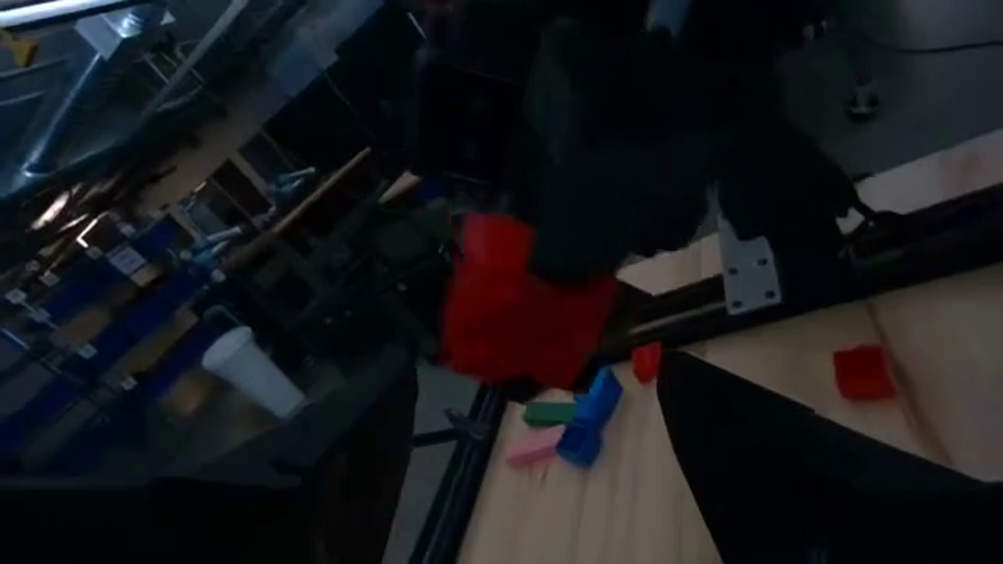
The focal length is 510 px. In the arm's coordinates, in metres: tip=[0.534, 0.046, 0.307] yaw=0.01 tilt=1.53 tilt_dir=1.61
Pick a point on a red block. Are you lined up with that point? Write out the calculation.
Red block: at (510, 306)
Spot straight below the gripper: (551, 374)
Gap right in the picture ≈ 0.000 m
Gap up in the picture ≈ 0.002 m
Picture right, in the arm's axes = (cos(yaw), sin(yaw)) = (cos(0.01), sin(0.01)) = (1.000, 0.010)
Picture up, in the arm's axes = (-sin(yaw), cos(yaw)) = (-0.010, 1.000)
Move = gap right × picture right + gap up × picture up = 0.000 × (1.000, 0.010) + 0.002 × (-0.010, 1.000) = (0.000, 0.002) m
Target = tip + move = (0.534, 0.046) + (0.000, 0.002) = (0.534, 0.048) m
Length of the move = √(0.000² + 0.002²) = 0.002 m
Lined up (within 0.02 m)? 0.002 < 0.02, so yes
